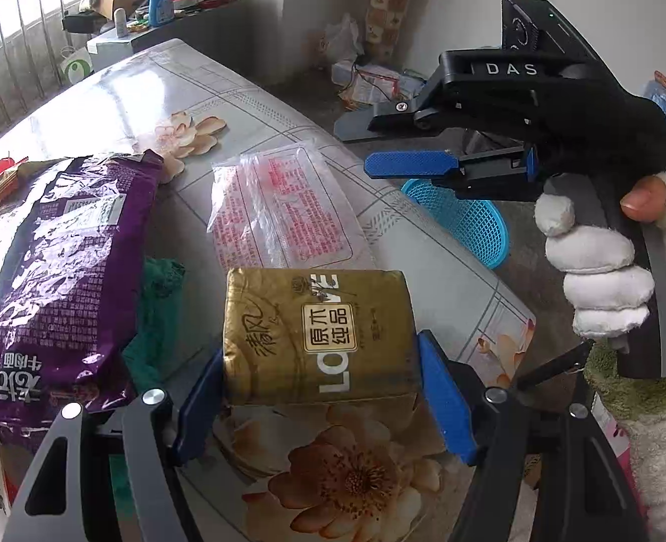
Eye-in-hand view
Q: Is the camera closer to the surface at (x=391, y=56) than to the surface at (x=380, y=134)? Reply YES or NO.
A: NO
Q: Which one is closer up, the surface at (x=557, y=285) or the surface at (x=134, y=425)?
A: The surface at (x=134, y=425)
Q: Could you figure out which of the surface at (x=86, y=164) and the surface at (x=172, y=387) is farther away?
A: The surface at (x=86, y=164)
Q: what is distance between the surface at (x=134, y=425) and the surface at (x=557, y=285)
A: 43.3 inches
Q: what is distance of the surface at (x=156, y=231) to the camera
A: 6.8 inches
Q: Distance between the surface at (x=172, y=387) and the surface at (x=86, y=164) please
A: 6.0 inches
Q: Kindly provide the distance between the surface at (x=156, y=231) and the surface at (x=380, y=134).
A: 5.7 inches
